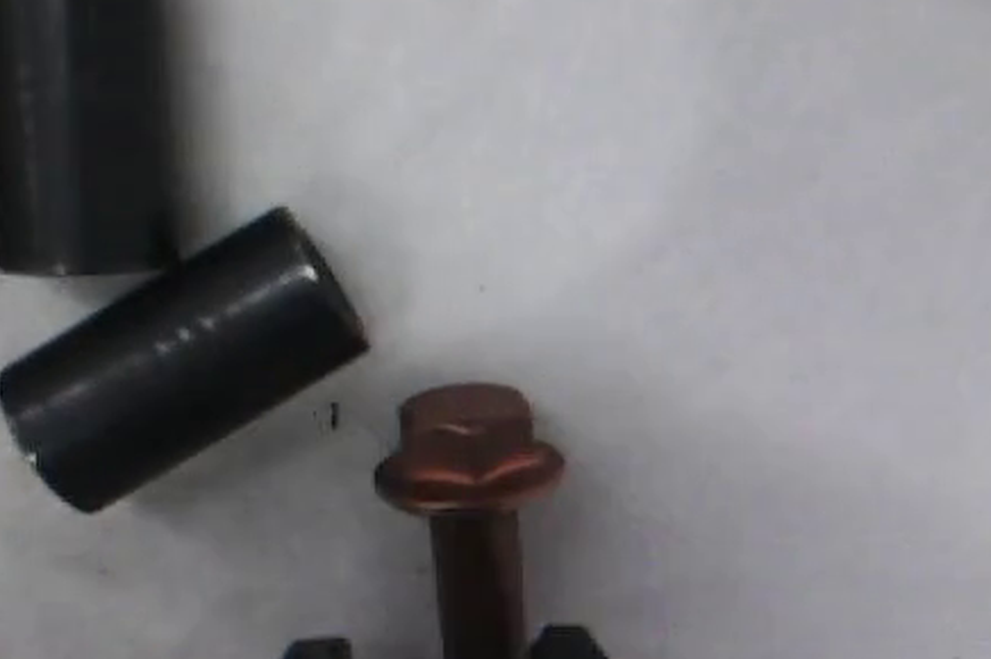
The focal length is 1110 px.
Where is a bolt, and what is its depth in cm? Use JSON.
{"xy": [473, 471], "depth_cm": 11.0}
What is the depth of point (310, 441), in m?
0.127
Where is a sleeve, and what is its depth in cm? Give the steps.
Location: (173, 387)
Edges: (134, 289), (222, 438)
Size in pixels = sqrt((222 - 134)**2 + (438 - 289)**2) = 173 px
Actual size ~ 1.7 cm
Depth = focal length * actual size / size in pixels = 1110 * 1.7 / 173 = 10.9 cm
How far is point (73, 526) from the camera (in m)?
0.125
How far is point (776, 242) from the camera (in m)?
0.130
